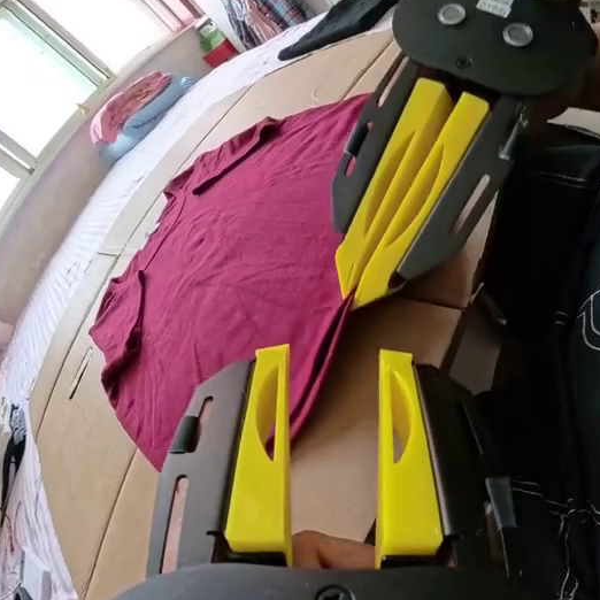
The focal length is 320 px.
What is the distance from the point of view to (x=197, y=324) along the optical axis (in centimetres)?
52.2

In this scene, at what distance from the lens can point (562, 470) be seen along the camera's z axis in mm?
233

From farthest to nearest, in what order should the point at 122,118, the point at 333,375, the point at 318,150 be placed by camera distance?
the point at 122,118 > the point at 318,150 > the point at 333,375

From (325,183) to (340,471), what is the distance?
17.26 inches

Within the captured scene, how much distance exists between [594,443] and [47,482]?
4.117 feet

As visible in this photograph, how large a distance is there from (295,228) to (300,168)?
16.5cm

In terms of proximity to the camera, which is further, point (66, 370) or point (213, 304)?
point (66, 370)

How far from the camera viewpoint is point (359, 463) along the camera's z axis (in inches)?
10.94

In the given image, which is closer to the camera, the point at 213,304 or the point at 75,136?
the point at 213,304

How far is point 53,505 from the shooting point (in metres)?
0.63

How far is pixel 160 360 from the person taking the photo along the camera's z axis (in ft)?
1.77

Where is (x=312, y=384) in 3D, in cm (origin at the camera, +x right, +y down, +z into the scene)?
(1.3, 9.0, 33.9)

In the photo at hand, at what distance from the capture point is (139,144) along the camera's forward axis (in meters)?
2.74

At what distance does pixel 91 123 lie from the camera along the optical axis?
9.858ft

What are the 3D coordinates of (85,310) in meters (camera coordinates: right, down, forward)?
(-0.812, 0.014, 1.083)

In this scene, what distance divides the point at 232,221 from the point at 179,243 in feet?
0.60

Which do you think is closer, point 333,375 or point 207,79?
point 333,375

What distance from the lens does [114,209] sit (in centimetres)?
183.6

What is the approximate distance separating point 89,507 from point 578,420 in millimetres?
848

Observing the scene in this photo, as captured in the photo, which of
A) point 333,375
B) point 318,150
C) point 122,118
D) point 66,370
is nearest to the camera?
point 333,375

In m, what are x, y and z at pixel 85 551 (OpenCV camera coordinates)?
(-0.466, 0.493, 0.452)

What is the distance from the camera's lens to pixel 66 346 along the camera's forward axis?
3.501 ft

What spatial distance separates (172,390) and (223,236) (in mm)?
306
